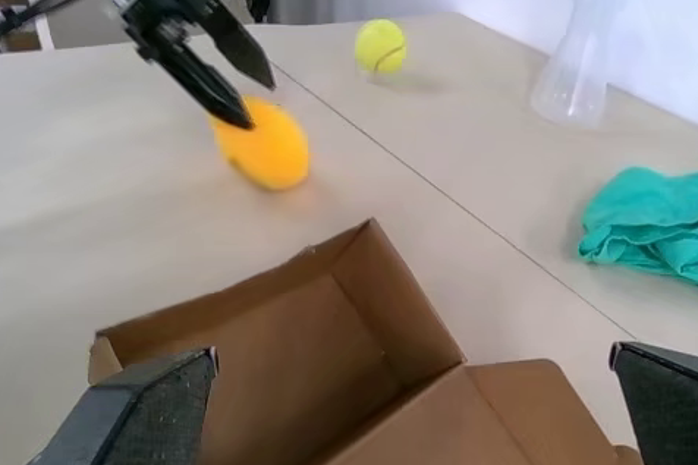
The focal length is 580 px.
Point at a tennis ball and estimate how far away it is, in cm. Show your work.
Pixel: (380, 43)
Opposite edges: (355, 46), (406, 46)
Apparent size = 406 − 355 = 51 px
True size ≈ 5.6 cm
Depth = focal length × true size ÷ apparent size = 580 × 5.6 ÷ 51 = 63.7 cm
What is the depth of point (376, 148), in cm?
54.7
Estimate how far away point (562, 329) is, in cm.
38.9
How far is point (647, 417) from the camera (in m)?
0.090
